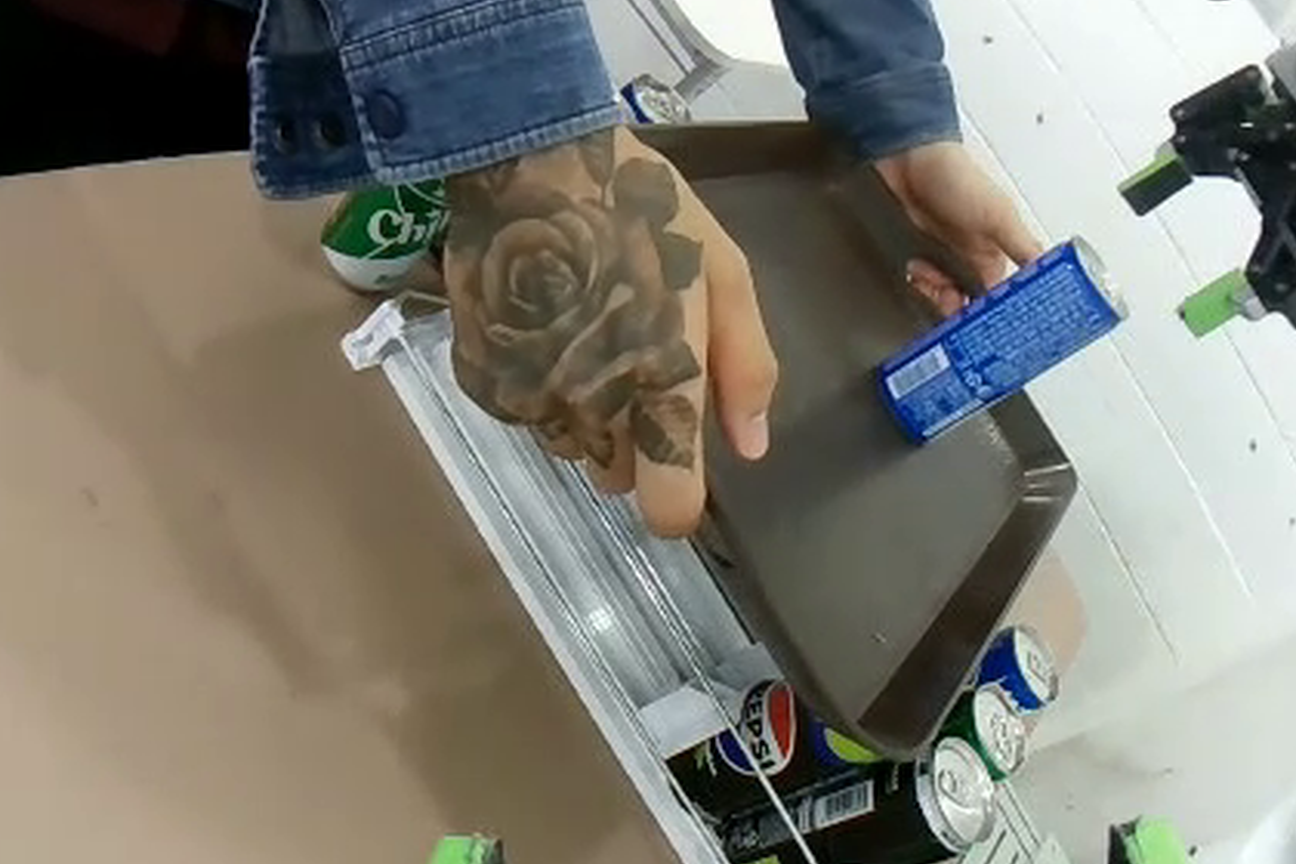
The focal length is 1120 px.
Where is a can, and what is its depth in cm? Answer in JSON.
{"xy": [1056, 307], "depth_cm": 52.1}
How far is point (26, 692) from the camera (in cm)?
36.9
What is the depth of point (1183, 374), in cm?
166.4
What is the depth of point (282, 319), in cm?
53.3
